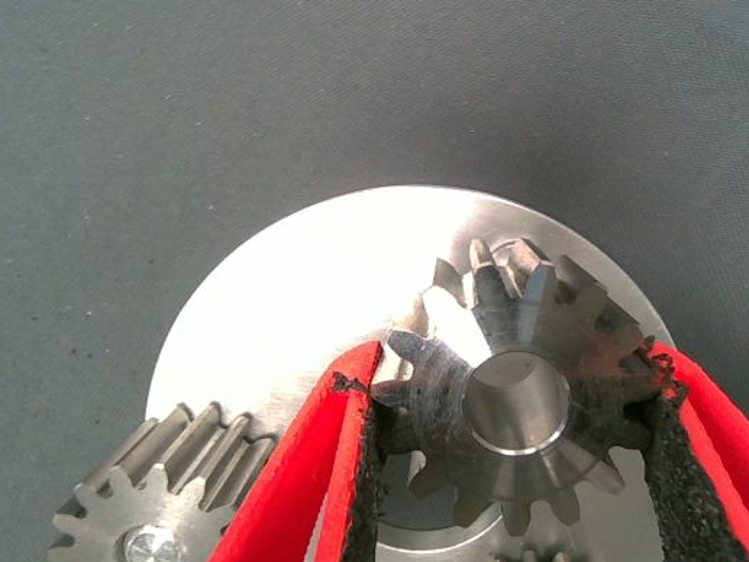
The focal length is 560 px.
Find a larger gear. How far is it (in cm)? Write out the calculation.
Location: (532, 370)
Edge pixels: (453, 486), (593, 280)
Size in the image = √((593 - 453)² + (486 - 280)²) = 249 px
Physical size ≈ 3.6 cm
Distance = focal length · physical size / size in the image = 560 · 3.6 / 249 = 8.1 cm
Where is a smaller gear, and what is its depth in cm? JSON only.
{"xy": [155, 507], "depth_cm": 10.9}
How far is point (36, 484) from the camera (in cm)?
14.1
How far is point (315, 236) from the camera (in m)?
0.130
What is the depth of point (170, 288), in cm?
13.4
